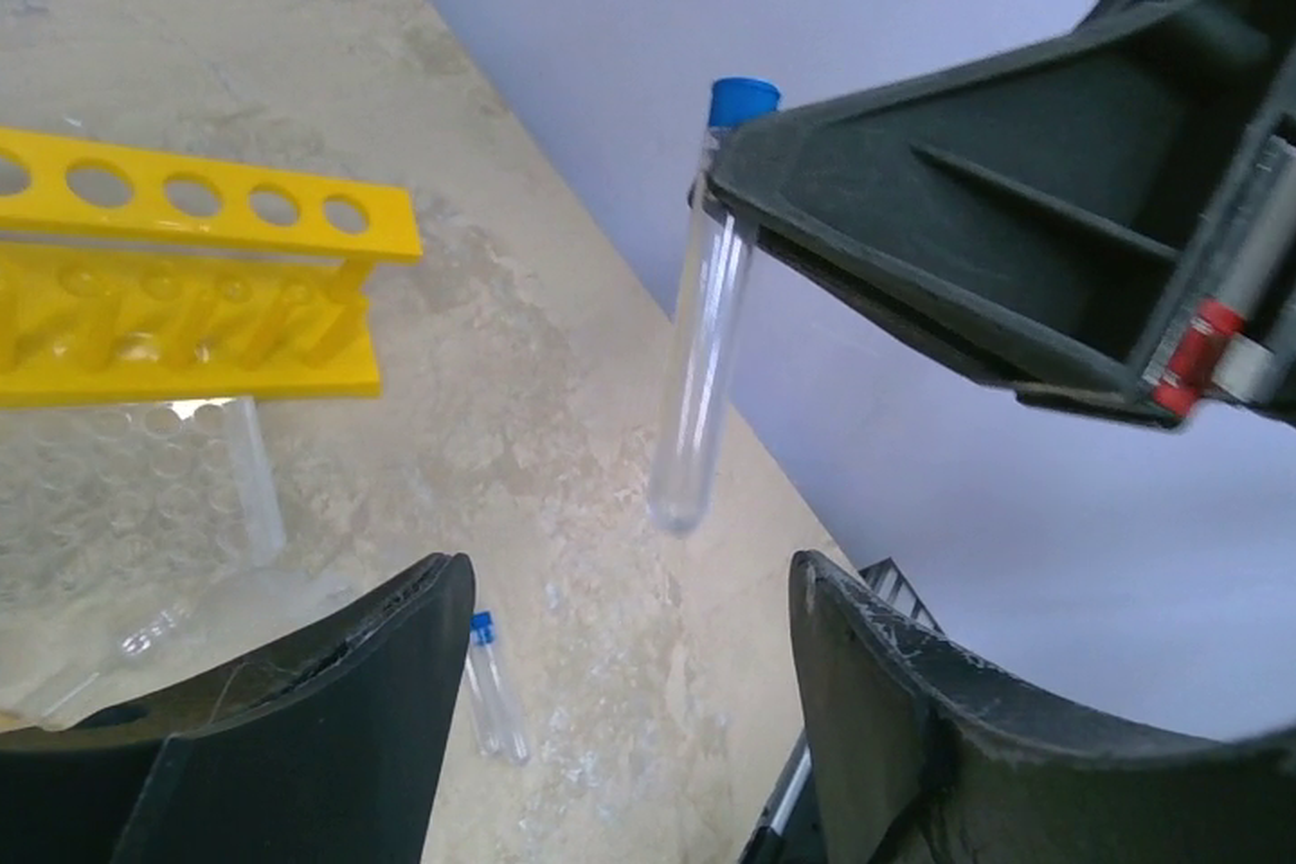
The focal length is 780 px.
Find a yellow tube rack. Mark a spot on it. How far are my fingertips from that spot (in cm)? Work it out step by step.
Where the fingertips would meet: at (627, 570), depth ≈ 14.8 cm
Yellow tube rack: at (98, 287), depth ≈ 35.1 cm
Ahead = object depth − fingertip depth = 35.1 − 14.8 = 20.3 cm
Right of the fingertips ≈ -25.4 cm
Down from the fingertips ≈ -9.5 cm
Distance = √(ahead² + right² + down²) = √(20.3² + (-25.4)² + (-9.5)²) = 33.9 cm
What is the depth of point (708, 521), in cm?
57.7
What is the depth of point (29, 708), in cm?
29.9
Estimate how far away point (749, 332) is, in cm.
62.7
